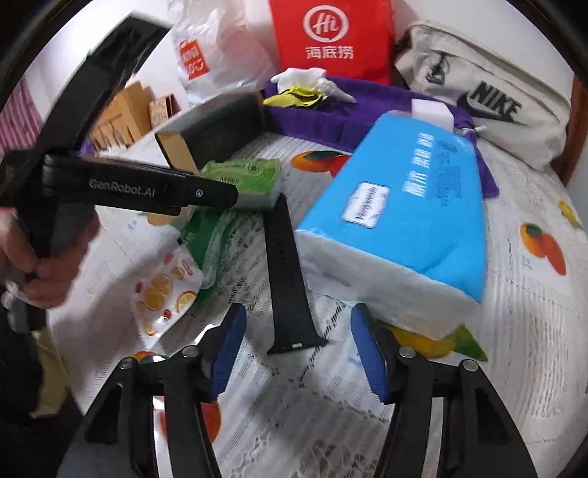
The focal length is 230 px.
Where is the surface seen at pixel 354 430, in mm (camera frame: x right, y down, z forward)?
(28, 92, 85)

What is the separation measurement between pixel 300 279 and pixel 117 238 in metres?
0.209

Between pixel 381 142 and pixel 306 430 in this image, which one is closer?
pixel 306 430

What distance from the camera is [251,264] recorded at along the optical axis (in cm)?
15.3

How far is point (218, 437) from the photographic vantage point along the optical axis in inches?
3.42

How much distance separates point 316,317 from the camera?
127mm

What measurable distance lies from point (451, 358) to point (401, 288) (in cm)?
6.6

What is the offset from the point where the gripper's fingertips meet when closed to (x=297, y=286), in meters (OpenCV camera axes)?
(-0.002, -0.014, 0.009)

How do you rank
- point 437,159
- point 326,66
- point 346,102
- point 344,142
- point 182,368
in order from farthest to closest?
point 326,66
point 346,102
point 344,142
point 437,159
point 182,368

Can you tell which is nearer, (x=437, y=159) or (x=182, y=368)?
(x=182, y=368)

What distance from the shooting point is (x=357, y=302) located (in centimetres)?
11.9

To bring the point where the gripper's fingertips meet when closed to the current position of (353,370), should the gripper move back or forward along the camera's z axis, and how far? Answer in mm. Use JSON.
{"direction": "back", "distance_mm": 24}

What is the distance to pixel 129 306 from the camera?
140 mm

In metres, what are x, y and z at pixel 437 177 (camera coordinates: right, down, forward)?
(0.075, -0.039, 0.101)

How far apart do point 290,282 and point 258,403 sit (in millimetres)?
75

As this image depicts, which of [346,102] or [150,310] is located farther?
[346,102]

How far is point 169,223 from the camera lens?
190 millimetres

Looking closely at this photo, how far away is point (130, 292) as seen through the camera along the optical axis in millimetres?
148

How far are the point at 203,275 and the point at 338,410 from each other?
114mm

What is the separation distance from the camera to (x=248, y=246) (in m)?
0.163

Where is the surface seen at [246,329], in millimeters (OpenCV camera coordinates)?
(-31, 47, 126)

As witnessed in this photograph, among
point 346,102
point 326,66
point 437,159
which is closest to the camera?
point 437,159

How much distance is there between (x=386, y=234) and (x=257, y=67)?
1.602 ft

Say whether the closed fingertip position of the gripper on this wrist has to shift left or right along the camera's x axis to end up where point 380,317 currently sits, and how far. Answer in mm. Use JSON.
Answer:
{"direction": "right", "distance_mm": 46}

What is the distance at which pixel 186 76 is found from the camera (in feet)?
1.211

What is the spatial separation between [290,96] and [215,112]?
0.110m

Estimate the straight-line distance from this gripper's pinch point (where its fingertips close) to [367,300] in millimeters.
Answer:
40
